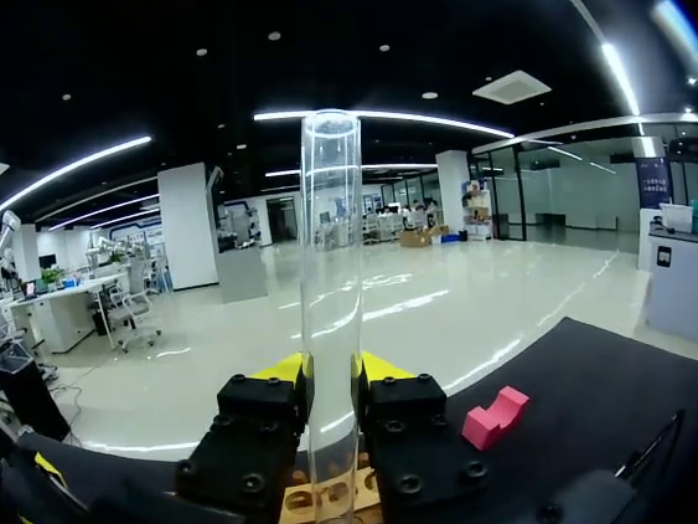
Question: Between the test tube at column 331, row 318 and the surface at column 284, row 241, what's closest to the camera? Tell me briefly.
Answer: The nearer one is the test tube at column 331, row 318.

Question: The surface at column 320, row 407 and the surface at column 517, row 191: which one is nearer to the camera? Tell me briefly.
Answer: The surface at column 320, row 407, by the look of it.

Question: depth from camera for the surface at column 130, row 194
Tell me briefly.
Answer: Close to 4.60 m.

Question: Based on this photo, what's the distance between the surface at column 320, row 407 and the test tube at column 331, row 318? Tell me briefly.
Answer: Just about 0.04 m.

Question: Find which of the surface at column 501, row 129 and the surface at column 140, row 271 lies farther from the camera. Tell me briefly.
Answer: The surface at column 501, row 129.

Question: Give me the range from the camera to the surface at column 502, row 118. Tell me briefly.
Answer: About 3.99 m.

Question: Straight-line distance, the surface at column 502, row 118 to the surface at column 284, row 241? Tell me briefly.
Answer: They're about 5.69 m apart.

